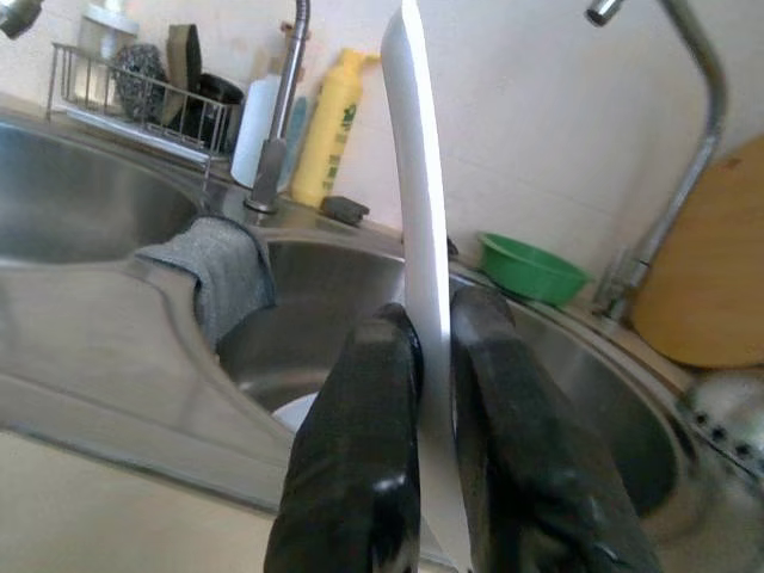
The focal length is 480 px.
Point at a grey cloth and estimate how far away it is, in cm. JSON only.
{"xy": [227, 259], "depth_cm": 37.2}
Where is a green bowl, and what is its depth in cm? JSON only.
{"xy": [523, 269], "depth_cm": 54.7}
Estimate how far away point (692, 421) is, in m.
0.37
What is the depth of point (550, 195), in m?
0.64
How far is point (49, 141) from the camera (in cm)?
52.2
